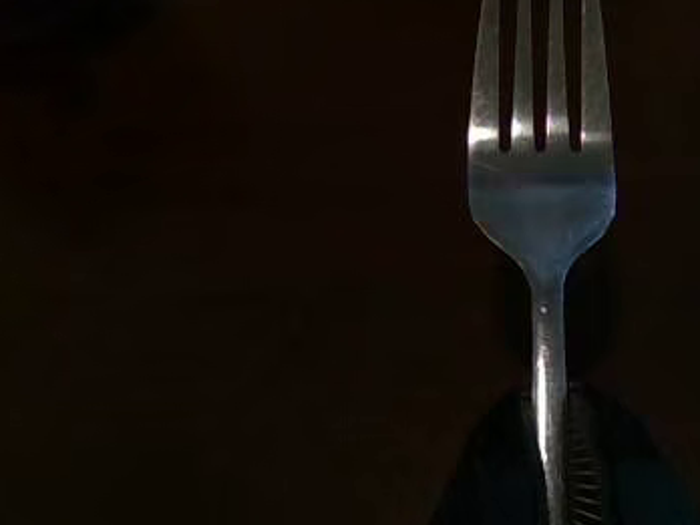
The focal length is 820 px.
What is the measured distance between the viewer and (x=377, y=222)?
0.614ft

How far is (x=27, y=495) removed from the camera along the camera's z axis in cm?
16.2

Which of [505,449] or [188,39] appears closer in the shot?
[505,449]

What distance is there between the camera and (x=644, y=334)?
0.154 meters

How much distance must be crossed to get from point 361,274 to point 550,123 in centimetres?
6.4

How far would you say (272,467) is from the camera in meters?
0.158

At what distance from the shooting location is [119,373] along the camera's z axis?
0.175m

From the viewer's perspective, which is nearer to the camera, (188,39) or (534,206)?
(534,206)

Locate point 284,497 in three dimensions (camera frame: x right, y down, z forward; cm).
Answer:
(-1.2, 4.4, 15.4)

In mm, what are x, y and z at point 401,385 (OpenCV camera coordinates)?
(10, 25, 164)

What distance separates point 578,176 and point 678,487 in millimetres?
55

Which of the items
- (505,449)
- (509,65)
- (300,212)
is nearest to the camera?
(505,449)

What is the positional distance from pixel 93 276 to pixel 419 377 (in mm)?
78

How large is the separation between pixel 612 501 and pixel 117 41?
200mm

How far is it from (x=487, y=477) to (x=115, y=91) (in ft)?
0.568

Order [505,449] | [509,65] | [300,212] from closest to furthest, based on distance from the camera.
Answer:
[505,449]
[509,65]
[300,212]

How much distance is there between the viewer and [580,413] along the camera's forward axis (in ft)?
0.322

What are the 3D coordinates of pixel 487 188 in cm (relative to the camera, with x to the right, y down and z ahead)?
(2.1, -1.1, 12.3)

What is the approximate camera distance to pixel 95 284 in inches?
7.47

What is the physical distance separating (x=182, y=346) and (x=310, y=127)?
0.065 metres

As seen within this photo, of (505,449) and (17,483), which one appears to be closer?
(505,449)

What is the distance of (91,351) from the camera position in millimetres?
179

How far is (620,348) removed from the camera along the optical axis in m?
0.153
